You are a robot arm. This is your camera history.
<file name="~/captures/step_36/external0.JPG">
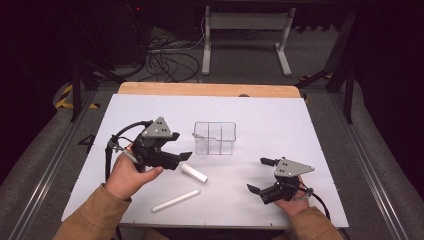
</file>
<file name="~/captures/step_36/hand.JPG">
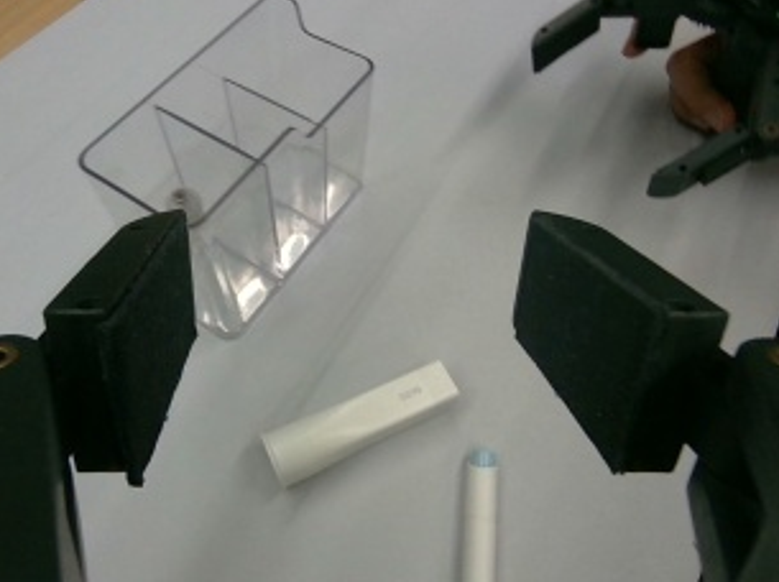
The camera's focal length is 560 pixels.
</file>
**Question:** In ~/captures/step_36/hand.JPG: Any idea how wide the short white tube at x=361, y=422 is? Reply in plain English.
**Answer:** Best guess: 21 mm.

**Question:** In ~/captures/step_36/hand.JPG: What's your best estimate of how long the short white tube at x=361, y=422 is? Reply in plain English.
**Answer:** About 88 mm, I think.

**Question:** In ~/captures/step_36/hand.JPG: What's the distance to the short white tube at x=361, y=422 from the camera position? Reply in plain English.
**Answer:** Estimated at 242 mm.

